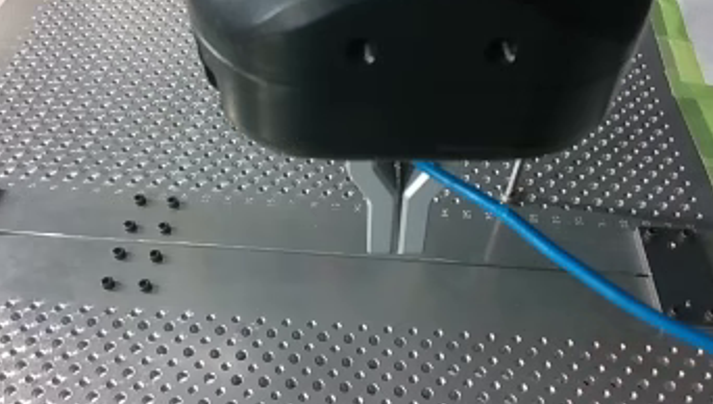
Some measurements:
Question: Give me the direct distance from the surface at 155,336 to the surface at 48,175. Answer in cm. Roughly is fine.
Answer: 21 centimeters.

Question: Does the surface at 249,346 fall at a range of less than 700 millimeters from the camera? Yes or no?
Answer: Yes.

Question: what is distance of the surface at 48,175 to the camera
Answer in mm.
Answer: 592 millimeters.

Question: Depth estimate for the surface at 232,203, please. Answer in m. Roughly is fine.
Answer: 0.58 meters.

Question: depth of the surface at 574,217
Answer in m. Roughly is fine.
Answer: 0.58 meters.

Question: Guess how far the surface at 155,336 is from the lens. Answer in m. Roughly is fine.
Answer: 0.49 meters.

